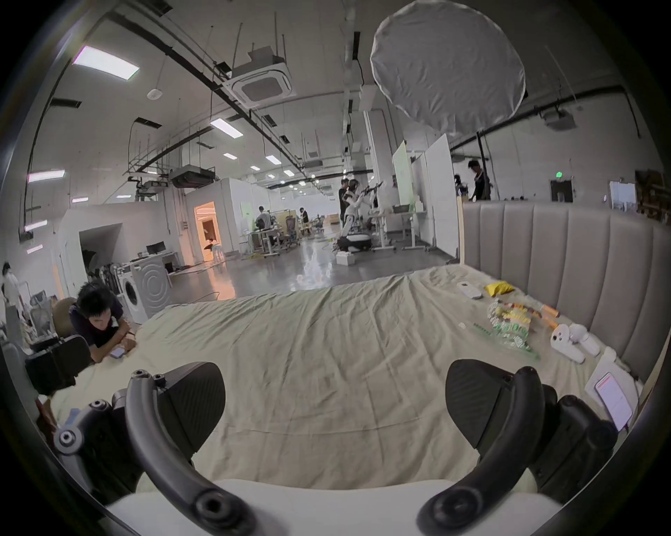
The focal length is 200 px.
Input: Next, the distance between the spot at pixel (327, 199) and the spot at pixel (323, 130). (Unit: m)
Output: 2.83
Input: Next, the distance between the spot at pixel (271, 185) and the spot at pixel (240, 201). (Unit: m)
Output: 1.35
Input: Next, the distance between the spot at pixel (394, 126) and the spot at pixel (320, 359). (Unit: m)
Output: 6.73
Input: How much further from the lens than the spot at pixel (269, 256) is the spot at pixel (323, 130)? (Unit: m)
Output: 1.01
